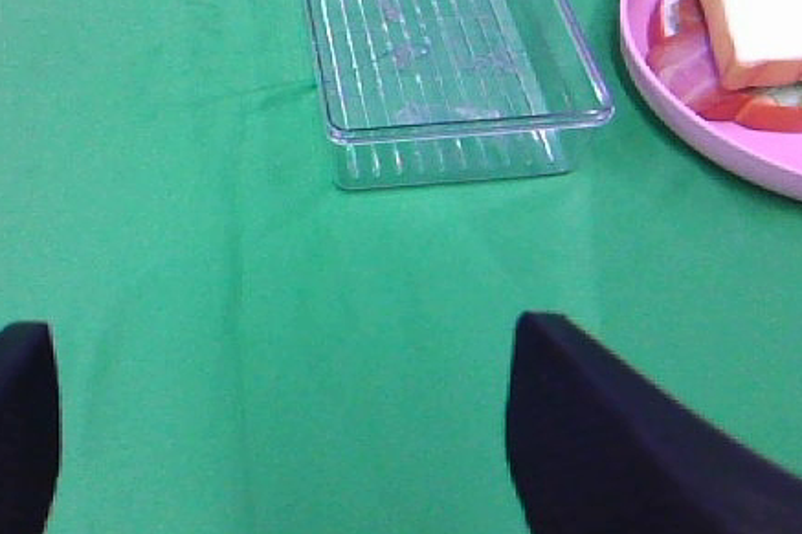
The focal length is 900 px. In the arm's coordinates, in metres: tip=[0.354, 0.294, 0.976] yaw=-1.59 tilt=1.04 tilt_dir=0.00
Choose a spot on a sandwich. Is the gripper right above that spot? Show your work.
Sandwich: pixel (777, 21)
Going straight down, the gripper lands: below the picture
Gap right in the picture ≈ 0.243 m
Gap up in the picture ≈ 0.274 m
Picture right, in the arm's axes = (cos(yaw), sin(yaw)) = (cos(-1.59), sin(-1.59)) = (-0.019, -1.000)
Picture up, in the arm's axes = (-sin(yaw), cos(yaw)) = (1.000, -0.019)
Move = gap right × picture right + gap up × picture up = 0.243 × (-0.019, -1.000) + 0.274 × (1.000, -0.019) = (0.269, -0.248) m
New position = tip + move = (0.354, 0.294) + (0.269, -0.248) = (0.623, 0.046) m
Length of the move = √(0.269² + (-0.248)²) = 0.366 m
Lined up (within 0.02 m)? 0.366 ≥ 0.02, so no
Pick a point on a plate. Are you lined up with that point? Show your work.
Plate: pixel (777, 162)
Going straight down, the gripper lands: below the picture
Gap right in the picture ≈ 0.230 m
Gap up in the picture ≈ 0.205 m
Picture right, in the arm's axes = (cos(yaw), sin(yaw)) = (cos(-1.59), sin(-1.59)) = (-0.019, -1.000)
Picture up, in the arm's axes = (-sin(yaw), cos(yaw)) = (1.000, -0.019)
Move = gap right × picture right + gap up × picture up = 0.230 × (-0.019, -1.000) + 0.205 × (1.000, -0.019) = (0.201, -0.234) m
New position = tip + move = (0.354, 0.294) + (0.201, -0.234) = (0.555, 0.060) m
Length of the move = √(0.201² + (-0.234)²) = 0.308 m
Lined up (within 0.02 m)? 0.308 ≥ 0.02, so no
